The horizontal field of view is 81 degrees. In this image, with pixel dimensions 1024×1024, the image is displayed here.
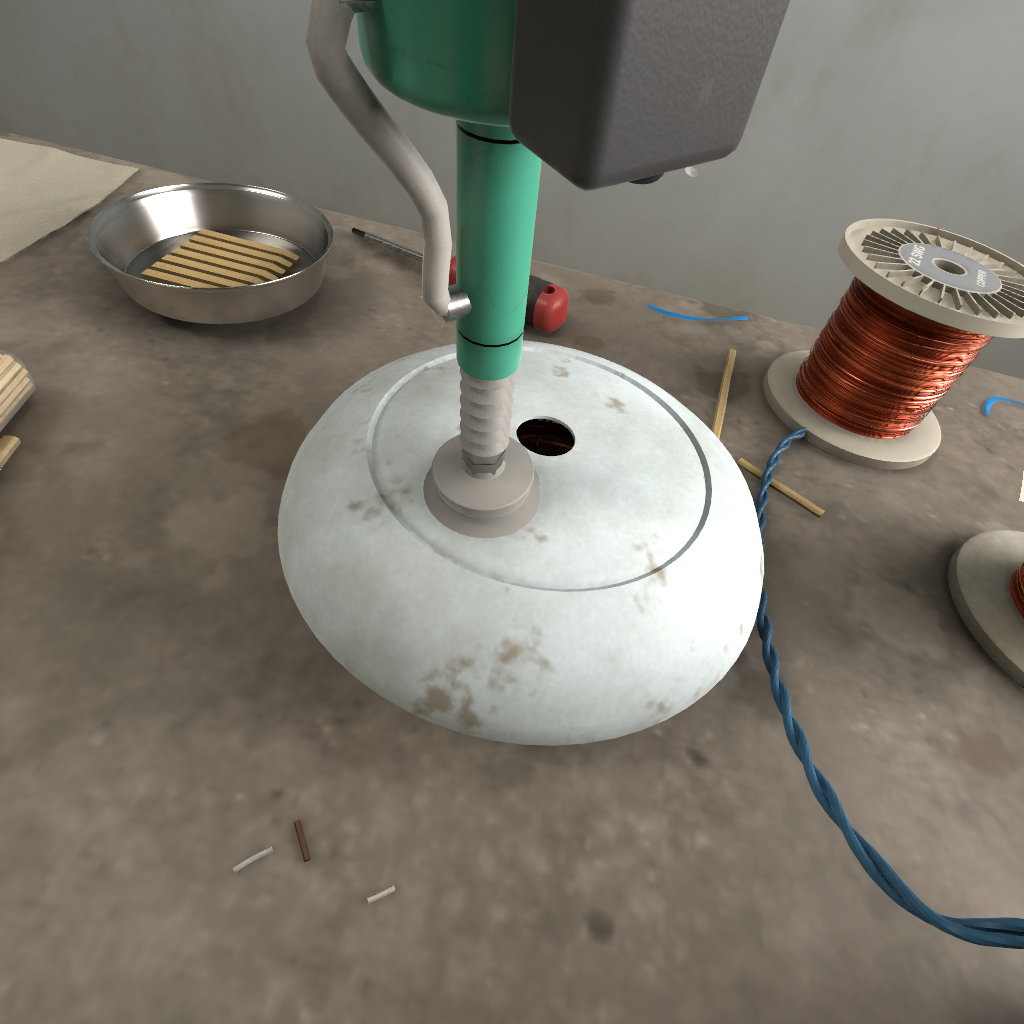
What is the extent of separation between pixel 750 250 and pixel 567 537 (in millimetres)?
1556

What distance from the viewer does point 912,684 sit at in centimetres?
28.8

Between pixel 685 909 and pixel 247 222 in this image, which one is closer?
pixel 685 909

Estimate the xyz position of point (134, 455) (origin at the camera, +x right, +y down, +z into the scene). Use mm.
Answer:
(-200, -30, 314)

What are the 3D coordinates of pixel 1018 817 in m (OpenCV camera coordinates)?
(0.215, 0.130, 0.252)

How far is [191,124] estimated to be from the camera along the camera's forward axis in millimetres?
1560

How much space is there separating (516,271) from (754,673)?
22.5 centimetres

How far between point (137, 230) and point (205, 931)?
1.422 feet

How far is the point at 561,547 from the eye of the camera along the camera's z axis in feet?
0.671

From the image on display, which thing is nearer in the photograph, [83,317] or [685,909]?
[685,909]

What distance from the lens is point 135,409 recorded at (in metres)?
0.335

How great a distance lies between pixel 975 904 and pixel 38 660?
0.379 m

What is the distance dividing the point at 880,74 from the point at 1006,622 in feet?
4.528

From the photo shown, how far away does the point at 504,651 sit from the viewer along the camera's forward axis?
0.620 feet

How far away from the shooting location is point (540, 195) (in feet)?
4.925

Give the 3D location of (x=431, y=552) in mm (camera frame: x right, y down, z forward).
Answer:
(-27, 14, 199)

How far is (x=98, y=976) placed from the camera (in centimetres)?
18.0

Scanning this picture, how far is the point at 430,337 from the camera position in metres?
0.422

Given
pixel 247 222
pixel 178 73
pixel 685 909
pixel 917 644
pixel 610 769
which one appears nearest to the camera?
pixel 685 909

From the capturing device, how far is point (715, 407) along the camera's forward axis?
415 millimetres

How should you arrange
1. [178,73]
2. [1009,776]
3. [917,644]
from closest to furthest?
1. [1009,776]
2. [917,644]
3. [178,73]

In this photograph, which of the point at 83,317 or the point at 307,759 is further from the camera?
the point at 83,317

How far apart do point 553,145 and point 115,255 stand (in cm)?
42.8
